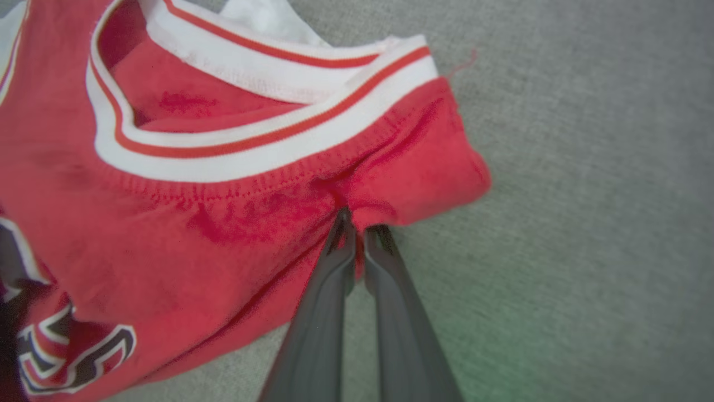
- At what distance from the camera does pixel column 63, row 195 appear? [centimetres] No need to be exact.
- Approximately 10 centimeters.
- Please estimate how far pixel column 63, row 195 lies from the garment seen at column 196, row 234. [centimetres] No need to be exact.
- Roughly 6 centimeters.
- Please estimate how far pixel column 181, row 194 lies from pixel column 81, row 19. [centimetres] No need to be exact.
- Roughly 13 centimeters in a straight line.
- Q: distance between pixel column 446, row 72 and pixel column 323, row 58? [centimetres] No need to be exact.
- It's about 5 centimeters.
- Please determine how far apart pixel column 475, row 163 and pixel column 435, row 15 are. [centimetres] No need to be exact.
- Estimated: 7 centimeters.
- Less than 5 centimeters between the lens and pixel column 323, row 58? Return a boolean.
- false
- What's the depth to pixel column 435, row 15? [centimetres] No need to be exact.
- 11 centimeters, roughly.
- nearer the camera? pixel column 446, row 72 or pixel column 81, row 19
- The closer one is pixel column 446, row 72.
